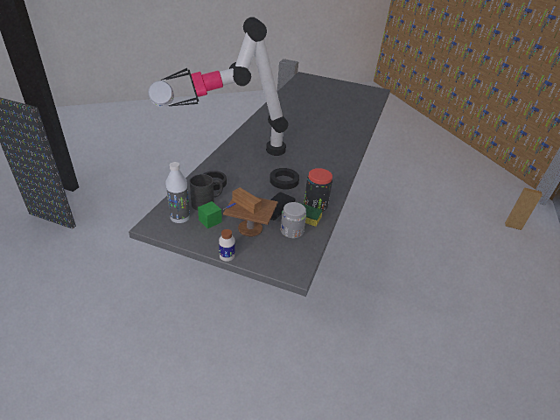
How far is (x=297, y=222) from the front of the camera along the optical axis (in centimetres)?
122.9

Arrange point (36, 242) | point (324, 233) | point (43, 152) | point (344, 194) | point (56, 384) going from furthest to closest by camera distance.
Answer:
point (36, 242)
point (43, 152)
point (56, 384)
point (344, 194)
point (324, 233)

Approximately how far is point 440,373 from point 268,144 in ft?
4.656

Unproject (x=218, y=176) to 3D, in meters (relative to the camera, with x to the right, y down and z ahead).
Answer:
(-0.237, -0.129, 1.513)

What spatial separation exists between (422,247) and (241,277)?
49.70 inches

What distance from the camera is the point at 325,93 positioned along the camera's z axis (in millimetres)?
2283

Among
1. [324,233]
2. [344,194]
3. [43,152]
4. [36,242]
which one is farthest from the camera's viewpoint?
[36,242]

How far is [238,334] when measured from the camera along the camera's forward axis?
206.4 cm

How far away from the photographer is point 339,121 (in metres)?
1.998

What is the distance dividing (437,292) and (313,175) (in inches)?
58.76

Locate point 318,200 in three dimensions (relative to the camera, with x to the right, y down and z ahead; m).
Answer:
(0.131, -0.032, 1.353)

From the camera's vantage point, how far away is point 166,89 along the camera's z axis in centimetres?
137.1

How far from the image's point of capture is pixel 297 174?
153.3 cm

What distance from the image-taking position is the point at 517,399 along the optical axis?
1.893 meters

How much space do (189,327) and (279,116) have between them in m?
1.206

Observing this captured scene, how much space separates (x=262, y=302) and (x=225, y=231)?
1198mm

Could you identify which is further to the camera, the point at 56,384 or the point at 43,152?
the point at 43,152

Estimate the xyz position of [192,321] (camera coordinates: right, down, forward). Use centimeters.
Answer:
(-47.0, 59.6, 210.7)

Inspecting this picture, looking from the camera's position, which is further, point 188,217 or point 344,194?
point 344,194

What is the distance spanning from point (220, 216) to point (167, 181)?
0.660ft

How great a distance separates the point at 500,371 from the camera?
2004mm

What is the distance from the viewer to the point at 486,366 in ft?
6.635

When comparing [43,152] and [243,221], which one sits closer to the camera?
[243,221]
